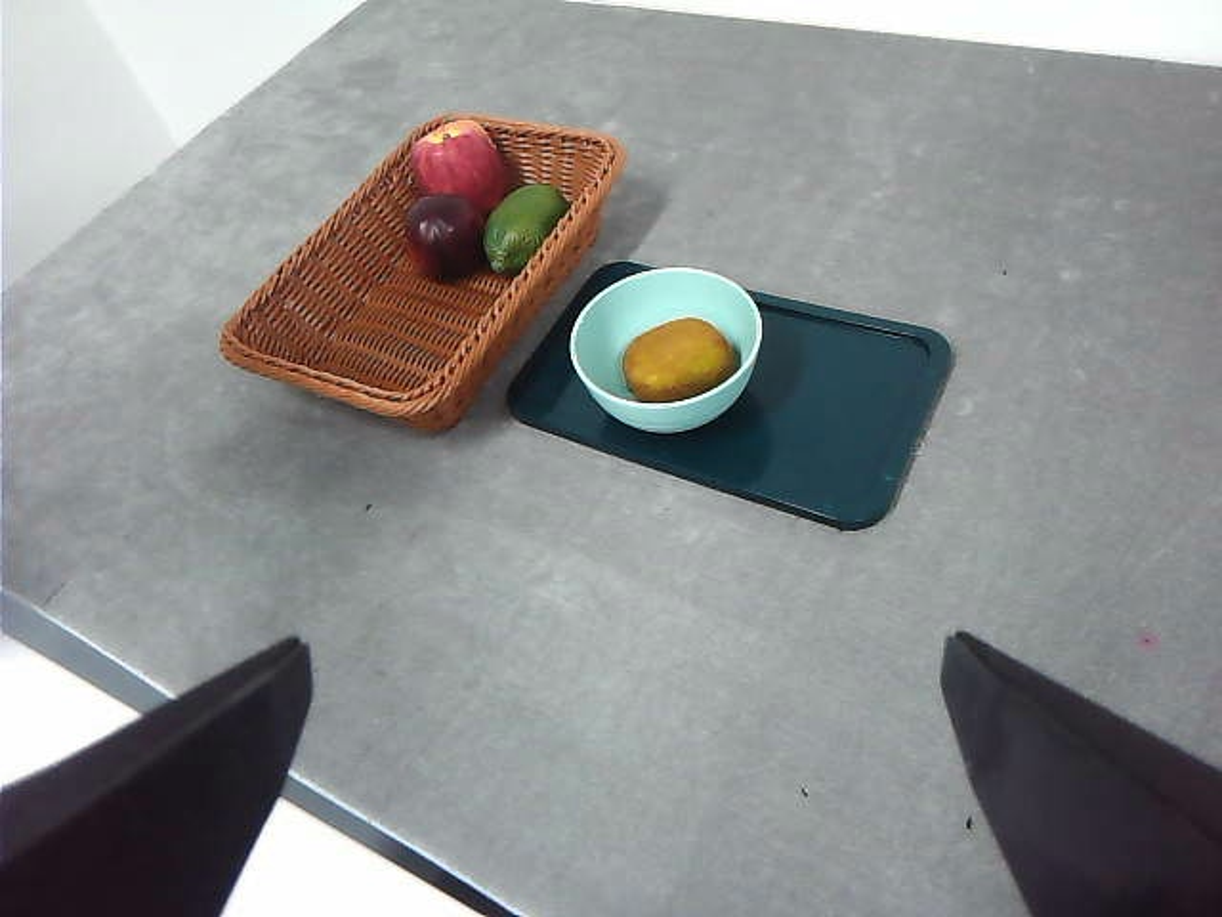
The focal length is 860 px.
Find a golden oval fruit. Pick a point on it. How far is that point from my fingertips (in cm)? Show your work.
Where the fingertips would meet: at (633, 663), depth ≈ 12.3 cm
Golden oval fruit: at (682, 356), depth ≈ 53.8 cm
Ahead = object depth - fingertip depth = 53.8 - 12.3 = 41.5 cm
Right of the fingertips ≈ 3.4 cm
Down from the fingertips ≈ -9.2 cm
Total distance = √(ahead² + right² + down²) = √(41.5² + 3.4² + (-9.2)²) = 42.6 cm
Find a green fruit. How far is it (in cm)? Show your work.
Pixel: (520, 228)
Edges: (489, 262), (552, 185)
Size in the image = √((552 - 489)² + (262 - 185)²) = 99 px
Real size ≈ 7.6 cm
Depth = focal length · real size / size in the image = 860 · 7.6 / 99 = 66.0 cm
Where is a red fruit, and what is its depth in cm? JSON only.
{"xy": [461, 157], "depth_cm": 66.1}
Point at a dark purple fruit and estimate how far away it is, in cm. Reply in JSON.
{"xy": [443, 234], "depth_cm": 63.0}
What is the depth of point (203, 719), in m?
0.097
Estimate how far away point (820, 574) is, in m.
0.484
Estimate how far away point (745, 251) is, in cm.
65.8
